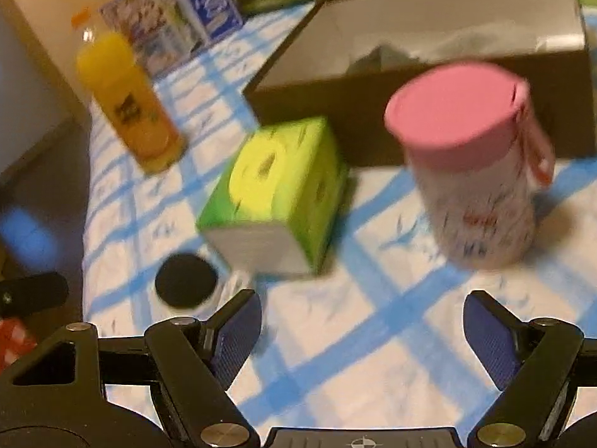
To be horizontally centred in the wrist-camera photo, does the pink-lidded cup need to move right or left?
=> left
If the robot picked up the pink-lidded cup, which horizontal direction would it need to carry it to reach the orange bottle?
=> left
Does the orange bottle lie farther from the camera than the pink-lidded cup, or closer to it?
=> farther
Does the pink-lidded cup measure wider than 0.19 m?
=> No.
